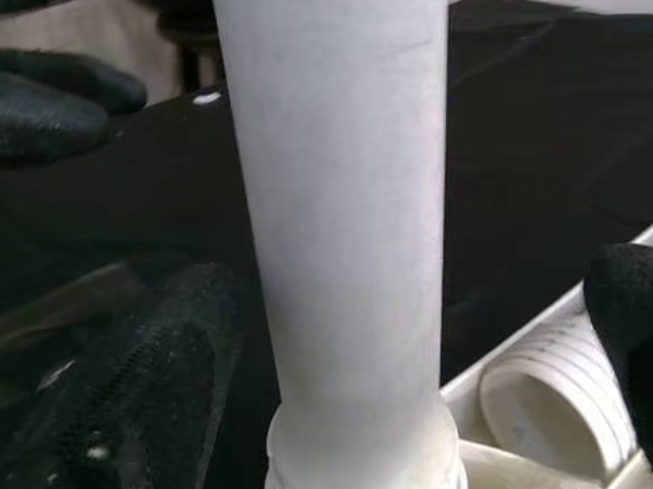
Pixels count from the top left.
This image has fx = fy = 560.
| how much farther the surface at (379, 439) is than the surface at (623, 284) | 0.025m |
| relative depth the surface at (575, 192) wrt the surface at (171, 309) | 0.260m |
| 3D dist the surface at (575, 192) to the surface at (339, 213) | 0.299m |
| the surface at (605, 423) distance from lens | 0.150m |
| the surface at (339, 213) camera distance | 0.083m |
